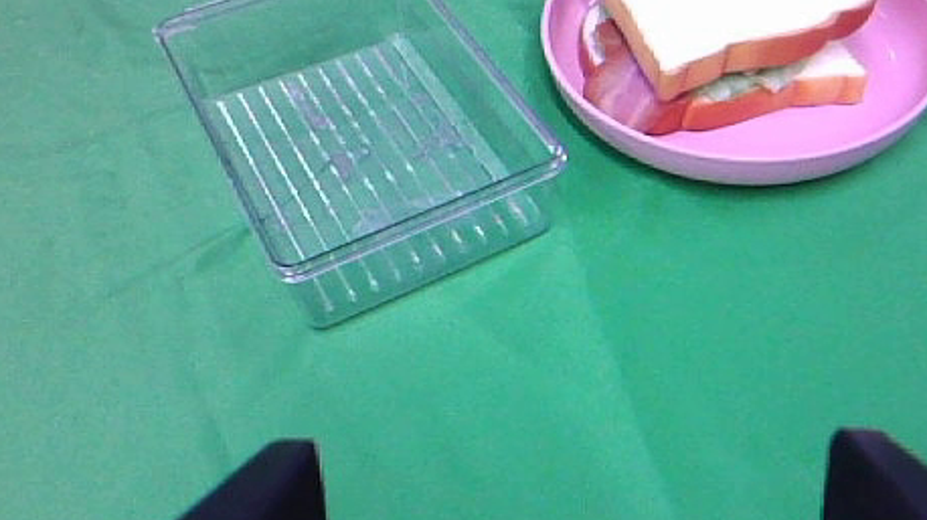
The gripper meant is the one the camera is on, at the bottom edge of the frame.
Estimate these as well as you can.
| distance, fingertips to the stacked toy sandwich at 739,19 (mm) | 403 |
